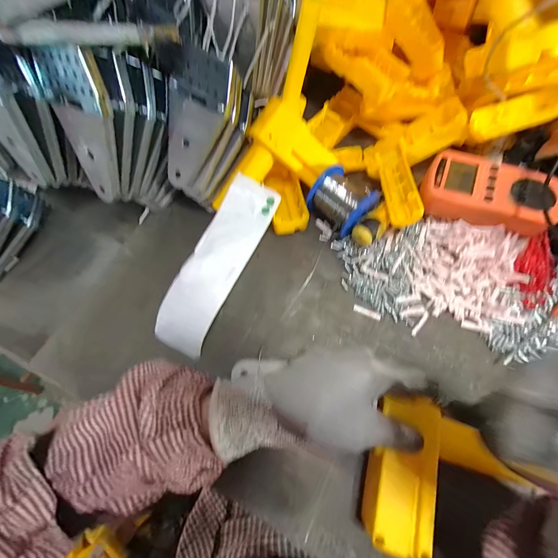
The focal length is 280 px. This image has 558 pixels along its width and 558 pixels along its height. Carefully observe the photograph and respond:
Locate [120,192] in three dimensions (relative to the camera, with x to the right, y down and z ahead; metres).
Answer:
(-0.181, -0.099, 0.314)

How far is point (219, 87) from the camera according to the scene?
0.920 feet

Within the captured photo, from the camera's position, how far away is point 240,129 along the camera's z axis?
326mm

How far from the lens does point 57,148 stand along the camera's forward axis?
0.31 metres

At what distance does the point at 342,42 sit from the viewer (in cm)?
34.3

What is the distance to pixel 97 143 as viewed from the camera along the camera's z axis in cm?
27.5

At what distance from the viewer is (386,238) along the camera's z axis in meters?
0.34

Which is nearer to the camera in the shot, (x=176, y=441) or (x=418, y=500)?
(x=176, y=441)

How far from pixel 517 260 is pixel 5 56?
0.53 meters

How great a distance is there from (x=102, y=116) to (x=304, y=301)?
268 mm

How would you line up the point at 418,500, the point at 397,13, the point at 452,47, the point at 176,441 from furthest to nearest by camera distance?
the point at 452,47
the point at 397,13
the point at 418,500
the point at 176,441

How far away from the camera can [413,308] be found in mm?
310

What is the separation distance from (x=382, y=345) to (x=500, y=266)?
15.3 cm

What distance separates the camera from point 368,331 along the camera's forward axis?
31.0 cm

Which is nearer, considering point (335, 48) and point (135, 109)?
point (135, 109)

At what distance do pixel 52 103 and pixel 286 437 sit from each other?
1.189 feet

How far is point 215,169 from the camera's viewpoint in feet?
1.09

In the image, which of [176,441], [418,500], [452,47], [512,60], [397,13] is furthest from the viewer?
[452,47]

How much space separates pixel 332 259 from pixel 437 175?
145 mm

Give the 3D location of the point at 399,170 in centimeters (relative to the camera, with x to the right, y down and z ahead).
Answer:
(15.2, -13.6, 34.6)

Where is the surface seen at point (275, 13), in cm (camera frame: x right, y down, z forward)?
(-0.4, -29.0, 30.1)

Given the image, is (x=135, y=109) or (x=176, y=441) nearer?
(x=176, y=441)

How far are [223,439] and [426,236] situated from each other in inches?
12.05
